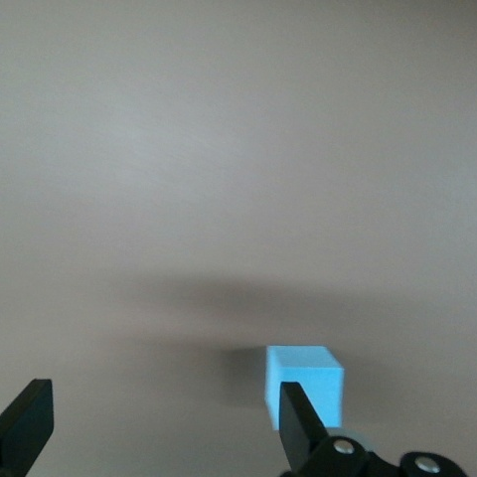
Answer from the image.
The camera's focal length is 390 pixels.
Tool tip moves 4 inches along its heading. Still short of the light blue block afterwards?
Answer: yes
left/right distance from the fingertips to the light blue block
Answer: 4.6 inches to the right
